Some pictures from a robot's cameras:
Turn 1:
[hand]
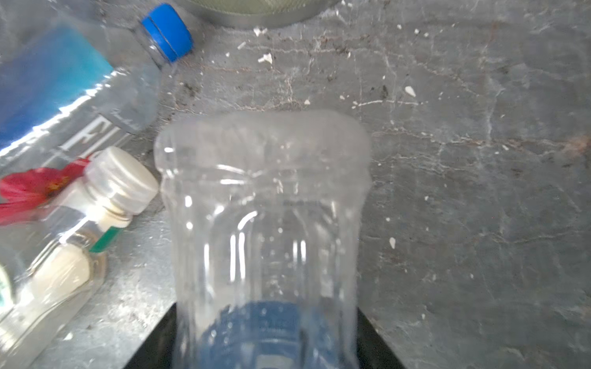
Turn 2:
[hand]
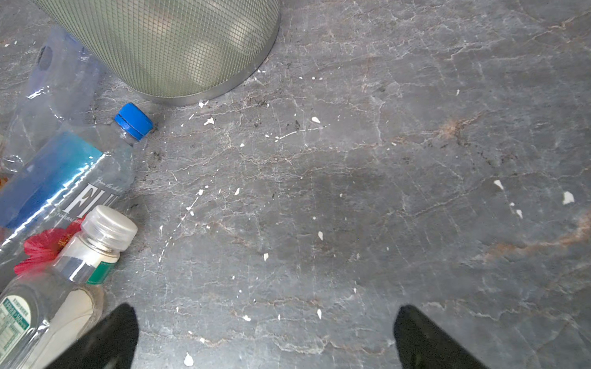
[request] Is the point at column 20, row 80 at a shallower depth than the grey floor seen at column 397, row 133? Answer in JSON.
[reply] {"estimate": false}
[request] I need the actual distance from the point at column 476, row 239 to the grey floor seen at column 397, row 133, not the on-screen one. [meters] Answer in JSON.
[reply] {"estimate_m": 0.101}
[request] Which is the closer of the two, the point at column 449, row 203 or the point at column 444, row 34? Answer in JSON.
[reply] {"estimate": "point at column 449, row 203"}
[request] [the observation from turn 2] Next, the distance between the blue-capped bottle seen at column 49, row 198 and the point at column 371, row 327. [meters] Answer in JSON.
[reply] {"estimate_m": 0.271}
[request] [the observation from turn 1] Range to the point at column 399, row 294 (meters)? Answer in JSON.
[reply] {"estimate_m": 0.191}
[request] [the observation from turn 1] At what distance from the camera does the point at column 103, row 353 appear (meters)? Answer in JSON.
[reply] {"estimate_m": 0.174}
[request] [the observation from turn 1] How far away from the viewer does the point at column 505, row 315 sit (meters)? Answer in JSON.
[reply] {"estimate_m": 0.194}
